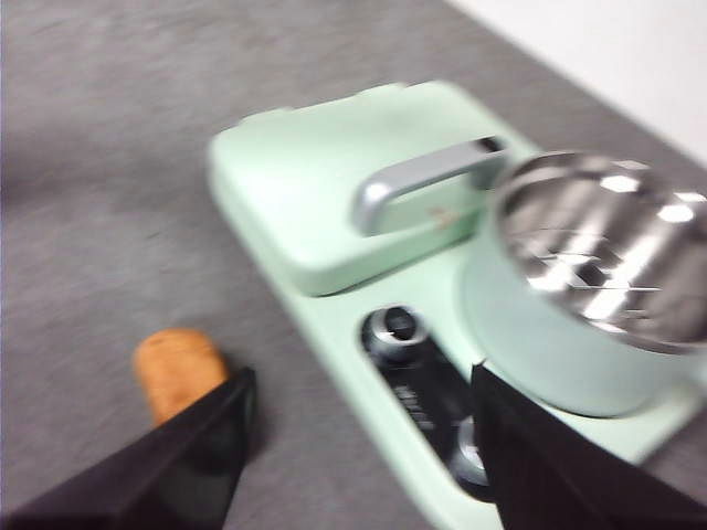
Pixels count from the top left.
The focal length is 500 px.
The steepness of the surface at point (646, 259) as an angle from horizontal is 63 degrees.
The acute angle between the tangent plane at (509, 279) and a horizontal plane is 90 degrees.
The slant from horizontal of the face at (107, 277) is 0 degrees.
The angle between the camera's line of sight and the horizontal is 49 degrees.
